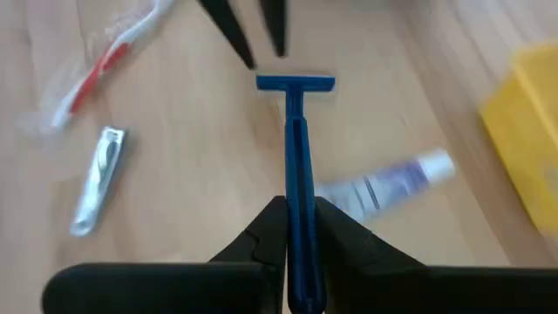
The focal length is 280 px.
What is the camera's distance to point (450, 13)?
22.1cm

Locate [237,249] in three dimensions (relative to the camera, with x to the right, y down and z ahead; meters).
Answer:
(-0.009, 0.021, 0.066)

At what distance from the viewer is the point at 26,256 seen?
20.1 centimetres

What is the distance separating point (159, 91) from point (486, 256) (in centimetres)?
25.9

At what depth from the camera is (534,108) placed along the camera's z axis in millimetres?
146

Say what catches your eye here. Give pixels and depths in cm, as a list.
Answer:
- metal clipper (91, 178): 20.0 cm
- red toothbrush (104, 60): 22.6 cm
- blue razor (296, 149): 11.3 cm

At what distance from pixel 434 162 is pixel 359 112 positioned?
2.40 inches

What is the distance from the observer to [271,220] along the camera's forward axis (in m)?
0.082

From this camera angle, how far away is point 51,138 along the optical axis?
22.2cm

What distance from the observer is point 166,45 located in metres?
0.234

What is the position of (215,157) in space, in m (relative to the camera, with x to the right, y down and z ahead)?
(-0.045, 0.000, 0.208)

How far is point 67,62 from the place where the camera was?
23.7 centimetres

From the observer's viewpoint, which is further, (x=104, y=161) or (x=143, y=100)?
(x=143, y=100)

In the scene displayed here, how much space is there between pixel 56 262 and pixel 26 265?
22mm

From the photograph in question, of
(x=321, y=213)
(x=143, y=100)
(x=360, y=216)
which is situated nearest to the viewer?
(x=321, y=213)

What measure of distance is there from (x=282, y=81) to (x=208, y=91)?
0.307 ft

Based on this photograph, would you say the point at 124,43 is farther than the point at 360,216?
Yes

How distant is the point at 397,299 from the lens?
4.3 centimetres
